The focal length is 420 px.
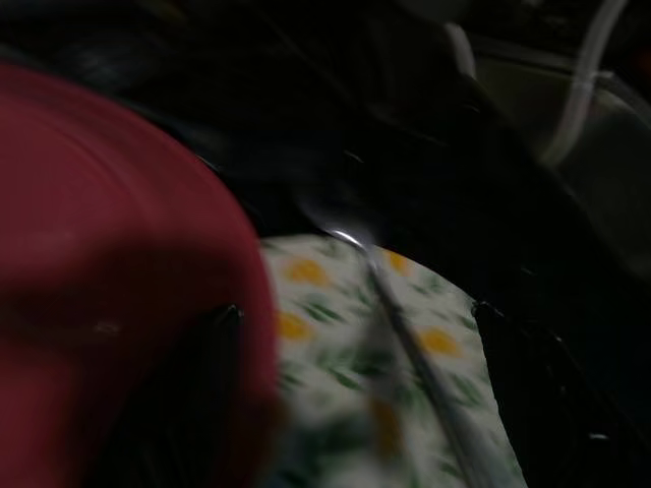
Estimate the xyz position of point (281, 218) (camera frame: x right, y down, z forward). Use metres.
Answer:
(-0.021, -0.011, 0.190)

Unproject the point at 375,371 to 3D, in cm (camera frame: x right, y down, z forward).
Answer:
(1.9, 5.0, 16.0)

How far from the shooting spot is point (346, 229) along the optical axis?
0.20 meters

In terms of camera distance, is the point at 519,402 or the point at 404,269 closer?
the point at 519,402

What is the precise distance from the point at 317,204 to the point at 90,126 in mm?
99

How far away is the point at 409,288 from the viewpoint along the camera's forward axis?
0.19 m

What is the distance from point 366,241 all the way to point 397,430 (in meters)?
0.09

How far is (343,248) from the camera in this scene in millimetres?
188

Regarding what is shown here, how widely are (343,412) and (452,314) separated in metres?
0.08

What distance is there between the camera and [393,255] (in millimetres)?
200

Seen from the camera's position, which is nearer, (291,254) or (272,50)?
(291,254)

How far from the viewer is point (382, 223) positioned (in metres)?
0.22

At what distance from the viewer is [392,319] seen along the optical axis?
17.9 centimetres

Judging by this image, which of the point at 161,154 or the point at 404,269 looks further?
the point at 404,269

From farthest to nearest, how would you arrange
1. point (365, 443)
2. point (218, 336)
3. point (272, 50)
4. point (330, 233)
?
point (272, 50), point (330, 233), point (365, 443), point (218, 336)

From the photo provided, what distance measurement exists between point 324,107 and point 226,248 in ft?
0.45

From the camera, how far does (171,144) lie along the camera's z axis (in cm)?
15.1

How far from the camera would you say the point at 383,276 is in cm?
19.1

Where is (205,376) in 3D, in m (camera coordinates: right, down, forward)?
(-0.024, 0.026, 0.081)

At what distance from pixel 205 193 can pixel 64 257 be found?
2.04 inches

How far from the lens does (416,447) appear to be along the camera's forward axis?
14.9 centimetres

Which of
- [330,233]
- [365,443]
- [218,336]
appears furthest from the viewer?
[330,233]

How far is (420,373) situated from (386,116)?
17.6 cm
